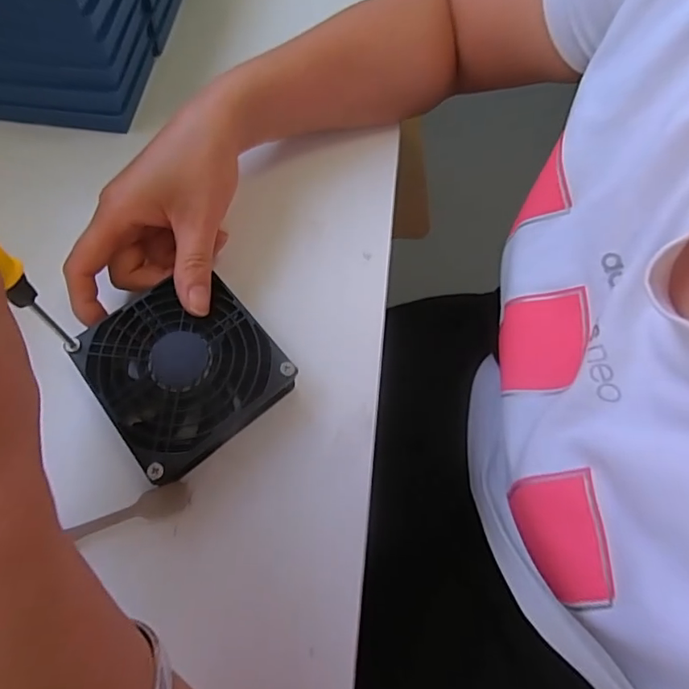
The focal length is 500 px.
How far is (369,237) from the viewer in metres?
0.341

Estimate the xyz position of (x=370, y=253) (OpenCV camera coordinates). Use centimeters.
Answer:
(1.5, -6.2, 33.8)

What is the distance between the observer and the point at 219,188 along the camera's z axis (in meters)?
0.268

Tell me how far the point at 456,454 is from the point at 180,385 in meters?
0.328

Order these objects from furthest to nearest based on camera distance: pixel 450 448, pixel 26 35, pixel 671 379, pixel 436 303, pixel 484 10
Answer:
pixel 436 303 > pixel 450 448 > pixel 484 10 > pixel 26 35 > pixel 671 379

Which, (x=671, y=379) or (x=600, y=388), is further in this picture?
(x=600, y=388)

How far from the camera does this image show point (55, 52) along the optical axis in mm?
283

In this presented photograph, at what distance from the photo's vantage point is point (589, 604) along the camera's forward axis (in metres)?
0.225

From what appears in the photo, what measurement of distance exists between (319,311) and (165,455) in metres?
0.129

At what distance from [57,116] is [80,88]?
39 mm

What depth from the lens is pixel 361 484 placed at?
0.930ft

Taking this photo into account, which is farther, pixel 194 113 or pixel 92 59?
pixel 92 59

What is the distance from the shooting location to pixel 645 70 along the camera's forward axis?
0.240 metres

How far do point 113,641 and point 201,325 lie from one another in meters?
0.161

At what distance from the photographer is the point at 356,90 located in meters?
0.325

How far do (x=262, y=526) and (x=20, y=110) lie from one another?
33.7 centimetres

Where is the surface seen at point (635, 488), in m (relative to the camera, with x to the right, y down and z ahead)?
(0.110, 0.055, 0.222)

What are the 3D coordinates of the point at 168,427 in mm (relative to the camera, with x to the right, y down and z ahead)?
(-91, 41, 251)

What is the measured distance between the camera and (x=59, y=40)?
275 millimetres

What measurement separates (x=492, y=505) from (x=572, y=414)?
0.627ft

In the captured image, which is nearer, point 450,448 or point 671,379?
point 671,379

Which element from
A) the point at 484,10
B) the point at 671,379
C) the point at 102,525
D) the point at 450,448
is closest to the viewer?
the point at 671,379

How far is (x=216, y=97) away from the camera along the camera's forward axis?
270 millimetres
